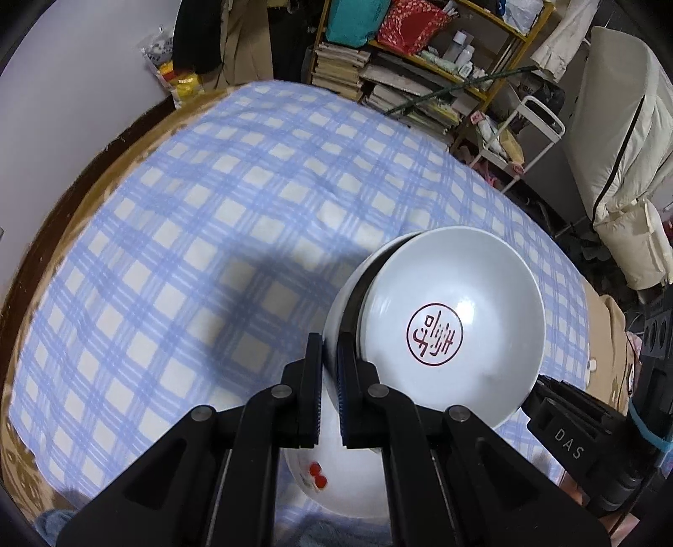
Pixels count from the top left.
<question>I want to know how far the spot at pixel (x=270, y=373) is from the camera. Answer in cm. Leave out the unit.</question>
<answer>22.2</answer>
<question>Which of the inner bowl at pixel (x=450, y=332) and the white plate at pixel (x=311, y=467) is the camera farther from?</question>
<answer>white plate</answer>
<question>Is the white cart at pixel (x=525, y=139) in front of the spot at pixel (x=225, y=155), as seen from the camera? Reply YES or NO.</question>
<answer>NO</answer>
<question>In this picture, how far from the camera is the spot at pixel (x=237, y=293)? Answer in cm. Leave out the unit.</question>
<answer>23.8</answer>
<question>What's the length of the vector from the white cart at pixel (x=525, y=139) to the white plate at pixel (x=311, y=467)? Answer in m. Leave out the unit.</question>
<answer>1.293</answer>
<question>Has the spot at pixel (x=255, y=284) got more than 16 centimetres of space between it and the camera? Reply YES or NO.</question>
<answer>YES</answer>
